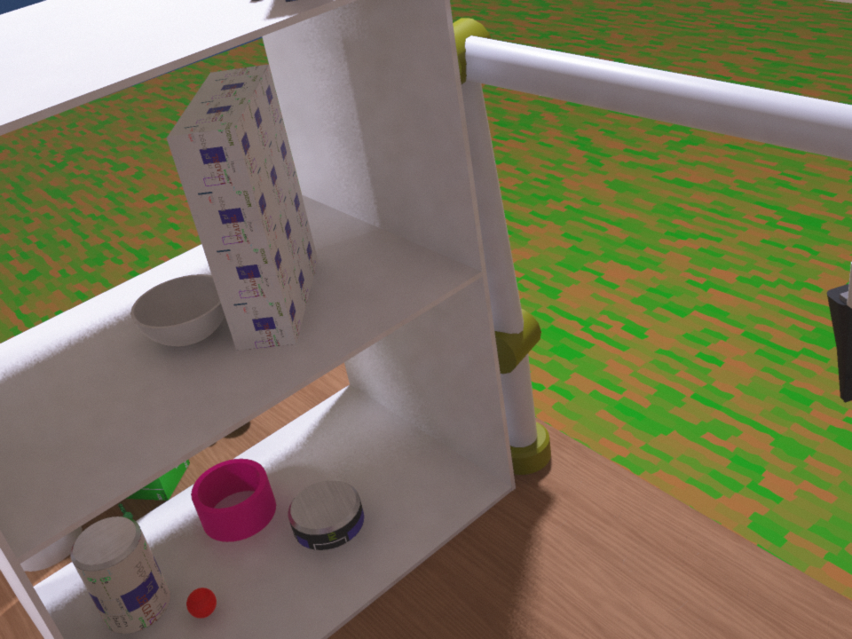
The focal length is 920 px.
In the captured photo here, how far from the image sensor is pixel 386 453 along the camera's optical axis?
117.3 cm

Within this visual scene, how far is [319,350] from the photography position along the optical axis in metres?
0.852

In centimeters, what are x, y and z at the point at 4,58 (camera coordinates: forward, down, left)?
(71.3, -20.3, 32.6)

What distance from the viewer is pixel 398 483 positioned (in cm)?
112.4

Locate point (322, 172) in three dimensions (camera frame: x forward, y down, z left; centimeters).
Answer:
(107.4, -17.2, 12.1)

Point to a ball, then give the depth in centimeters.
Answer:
(201, 603), 97.9 centimeters

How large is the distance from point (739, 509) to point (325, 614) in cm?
141.7

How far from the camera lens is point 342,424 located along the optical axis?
4.048ft

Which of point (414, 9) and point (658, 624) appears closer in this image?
point (414, 9)

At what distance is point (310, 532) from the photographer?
3.392ft

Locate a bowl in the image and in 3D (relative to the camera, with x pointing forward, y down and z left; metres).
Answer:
(179,309), at (0.930, -0.010, 0.249)

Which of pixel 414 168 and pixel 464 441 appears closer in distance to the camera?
pixel 414 168

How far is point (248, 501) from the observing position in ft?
3.501

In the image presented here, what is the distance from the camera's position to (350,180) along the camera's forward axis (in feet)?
3.395

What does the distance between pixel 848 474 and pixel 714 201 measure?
1.409 metres

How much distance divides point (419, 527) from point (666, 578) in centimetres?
27.9

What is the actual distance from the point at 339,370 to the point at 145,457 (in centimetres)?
59.7

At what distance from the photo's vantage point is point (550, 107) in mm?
4278

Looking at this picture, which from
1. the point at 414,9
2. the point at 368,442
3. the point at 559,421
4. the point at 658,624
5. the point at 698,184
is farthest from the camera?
the point at 698,184
